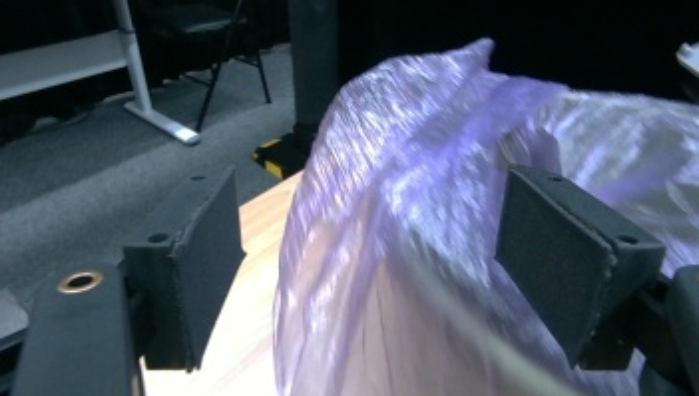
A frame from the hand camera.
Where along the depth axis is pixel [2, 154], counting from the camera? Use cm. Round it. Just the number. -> 162
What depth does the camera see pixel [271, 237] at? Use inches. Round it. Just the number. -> 17
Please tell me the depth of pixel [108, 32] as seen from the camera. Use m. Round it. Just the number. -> 1.71
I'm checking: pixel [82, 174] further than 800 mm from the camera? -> Yes
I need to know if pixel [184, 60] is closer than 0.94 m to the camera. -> No
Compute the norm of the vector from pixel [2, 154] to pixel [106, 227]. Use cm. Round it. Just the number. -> 69
